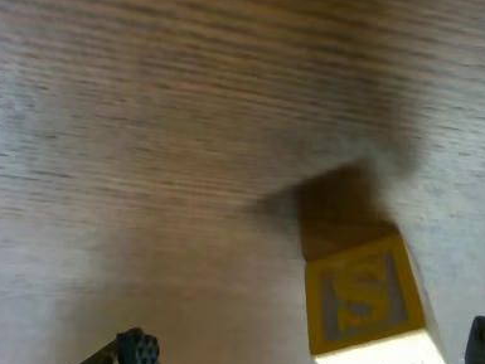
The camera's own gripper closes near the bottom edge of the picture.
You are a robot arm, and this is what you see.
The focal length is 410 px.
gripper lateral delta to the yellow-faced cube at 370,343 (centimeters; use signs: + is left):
-1.8
